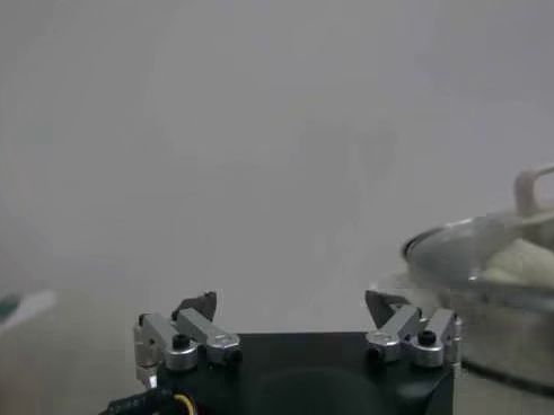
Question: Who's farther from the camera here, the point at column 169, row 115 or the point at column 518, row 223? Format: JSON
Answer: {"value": "point at column 169, row 115"}

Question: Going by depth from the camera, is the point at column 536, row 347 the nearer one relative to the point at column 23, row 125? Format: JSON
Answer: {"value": true}

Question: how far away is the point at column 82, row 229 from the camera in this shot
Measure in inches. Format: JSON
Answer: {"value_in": 25.6}

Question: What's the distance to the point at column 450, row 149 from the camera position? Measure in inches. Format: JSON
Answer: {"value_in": 24.6}

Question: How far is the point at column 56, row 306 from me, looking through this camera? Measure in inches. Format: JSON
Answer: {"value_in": 25.9}

